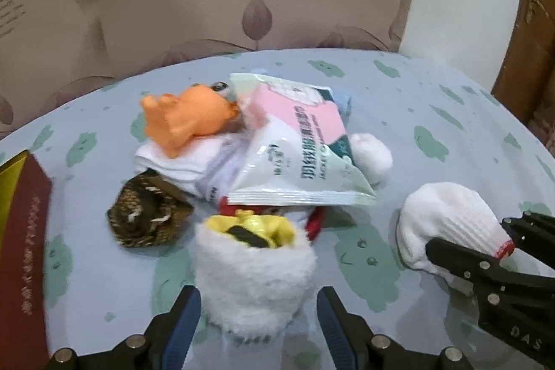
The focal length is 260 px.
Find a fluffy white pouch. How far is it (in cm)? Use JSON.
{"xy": [254, 290], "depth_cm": 11.3}
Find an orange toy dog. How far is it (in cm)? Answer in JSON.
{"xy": [197, 111], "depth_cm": 18.2}
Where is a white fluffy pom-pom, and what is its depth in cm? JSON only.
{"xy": [373, 159], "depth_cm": 17.6}
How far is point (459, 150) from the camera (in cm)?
23.2
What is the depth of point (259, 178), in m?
0.15
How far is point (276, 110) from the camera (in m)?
0.16
